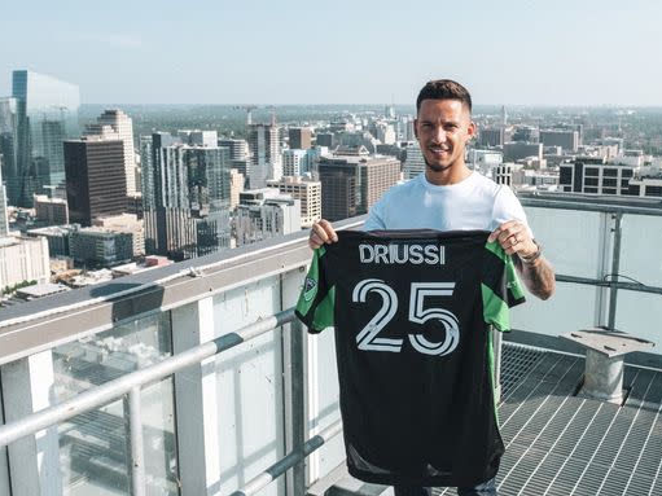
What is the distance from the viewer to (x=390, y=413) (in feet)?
6.19

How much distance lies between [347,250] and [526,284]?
530mm

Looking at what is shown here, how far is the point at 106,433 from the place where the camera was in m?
1.89

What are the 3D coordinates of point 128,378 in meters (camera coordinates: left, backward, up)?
(0.41, -1.44, -0.27)

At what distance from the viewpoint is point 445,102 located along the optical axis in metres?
2.03

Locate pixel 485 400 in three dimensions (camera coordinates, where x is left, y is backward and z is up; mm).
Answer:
(-412, -1825, -407)

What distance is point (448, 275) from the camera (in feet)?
5.86

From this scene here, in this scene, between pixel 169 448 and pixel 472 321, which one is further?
pixel 169 448

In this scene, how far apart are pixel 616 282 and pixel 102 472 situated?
11.6 feet

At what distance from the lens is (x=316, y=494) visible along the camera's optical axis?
2.55 metres

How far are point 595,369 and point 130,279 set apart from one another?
114 inches

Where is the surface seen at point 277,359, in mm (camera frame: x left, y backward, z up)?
(202, -2678, -429)

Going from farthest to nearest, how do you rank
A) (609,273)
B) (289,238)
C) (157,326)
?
(609,273), (289,238), (157,326)

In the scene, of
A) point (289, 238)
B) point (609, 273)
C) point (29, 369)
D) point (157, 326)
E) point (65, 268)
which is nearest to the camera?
point (29, 369)

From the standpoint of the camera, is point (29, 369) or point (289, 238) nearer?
point (29, 369)

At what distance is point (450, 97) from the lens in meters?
2.03

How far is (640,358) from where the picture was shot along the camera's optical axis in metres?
4.35

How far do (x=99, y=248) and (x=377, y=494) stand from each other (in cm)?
7677

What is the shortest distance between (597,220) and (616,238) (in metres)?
0.17

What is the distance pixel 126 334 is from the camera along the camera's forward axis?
1937 millimetres

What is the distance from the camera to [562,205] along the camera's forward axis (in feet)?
14.9

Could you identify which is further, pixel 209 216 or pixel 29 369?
pixel 209 216

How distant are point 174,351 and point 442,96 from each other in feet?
3.81
